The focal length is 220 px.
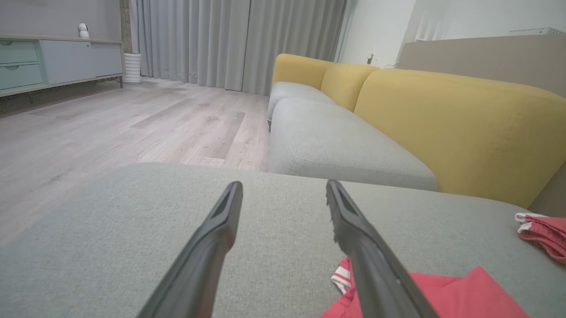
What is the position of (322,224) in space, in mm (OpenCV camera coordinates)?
(61, 87, 337)

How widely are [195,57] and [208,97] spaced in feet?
3.777

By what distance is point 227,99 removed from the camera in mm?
2954

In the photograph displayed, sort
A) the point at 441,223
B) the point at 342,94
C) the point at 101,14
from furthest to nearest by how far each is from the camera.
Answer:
the point at 101,14, the point at 342,94, the point at 441,223

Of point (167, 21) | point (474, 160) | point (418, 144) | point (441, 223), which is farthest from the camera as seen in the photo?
point (167, 21)

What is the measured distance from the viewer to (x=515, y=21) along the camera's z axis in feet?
3.293

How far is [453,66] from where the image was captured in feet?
3.919

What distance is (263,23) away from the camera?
3.309m

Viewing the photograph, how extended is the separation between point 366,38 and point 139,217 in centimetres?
283.0

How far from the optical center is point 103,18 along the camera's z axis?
2.458 meters

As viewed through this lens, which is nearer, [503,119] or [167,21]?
[503,119]

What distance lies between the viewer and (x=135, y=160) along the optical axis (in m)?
1.135

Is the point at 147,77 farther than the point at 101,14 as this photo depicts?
Yes

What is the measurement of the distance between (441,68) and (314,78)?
1707mm

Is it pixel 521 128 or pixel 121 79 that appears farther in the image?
pixel 121 79

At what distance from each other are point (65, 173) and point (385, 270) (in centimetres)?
134.8

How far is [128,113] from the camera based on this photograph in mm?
1766

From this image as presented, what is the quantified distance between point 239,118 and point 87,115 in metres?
1.228

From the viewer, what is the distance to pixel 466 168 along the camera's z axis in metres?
0.703

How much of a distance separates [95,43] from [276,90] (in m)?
1.800

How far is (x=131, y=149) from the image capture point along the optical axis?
1.235 metres

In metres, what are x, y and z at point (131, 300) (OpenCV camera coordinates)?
(-0.146, 0.129, 0.201)

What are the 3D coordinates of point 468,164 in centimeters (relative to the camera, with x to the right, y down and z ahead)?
(61.7, -1.2, 69.6)
